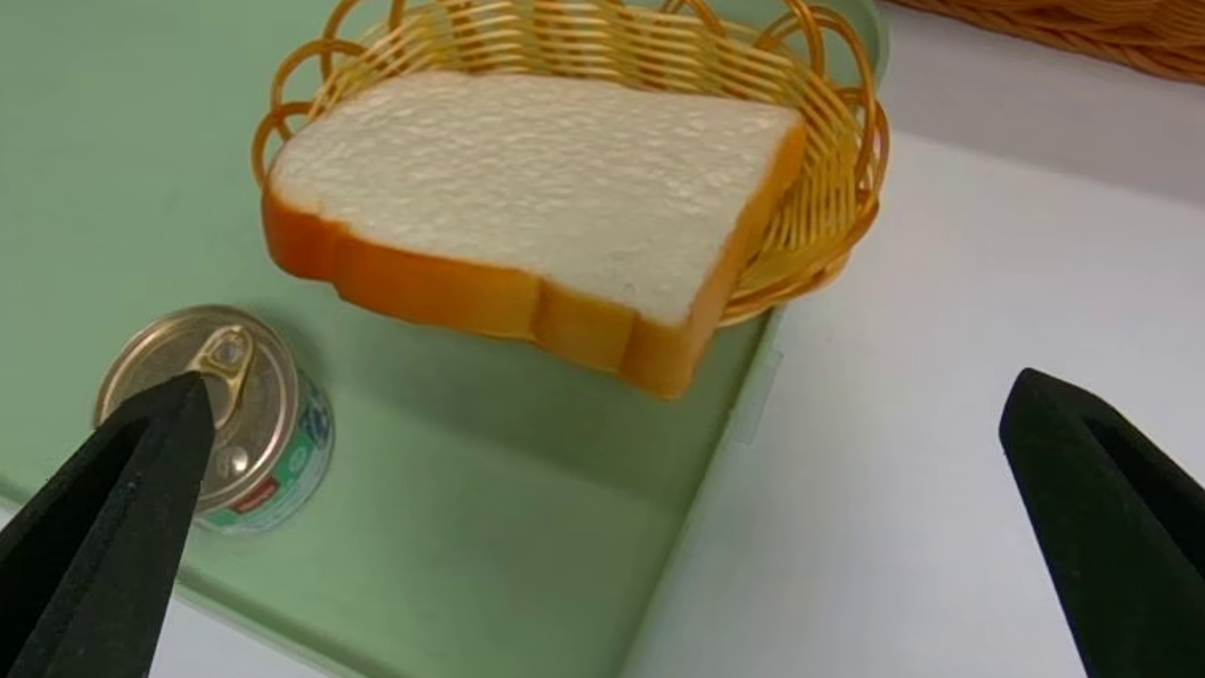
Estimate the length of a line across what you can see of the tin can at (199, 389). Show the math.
Real size: about 7.2 cm
Edges: (141, 331), (307, 497)
Apparent size = sqrt((307 - 141)^2 + (497 - 331)^2) = 235 px
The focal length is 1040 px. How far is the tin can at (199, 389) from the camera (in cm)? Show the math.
Depth = focal length * real size / apparent size = 1040 * 7.2 / 235 = 31.9 cm
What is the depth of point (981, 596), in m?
0.280
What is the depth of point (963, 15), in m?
0.330
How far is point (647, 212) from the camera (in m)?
0.255
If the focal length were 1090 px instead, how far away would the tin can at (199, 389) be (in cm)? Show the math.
Depth = focal length * real size / apparent size = 1090 * 7.2 / 235 = 33.4 cm
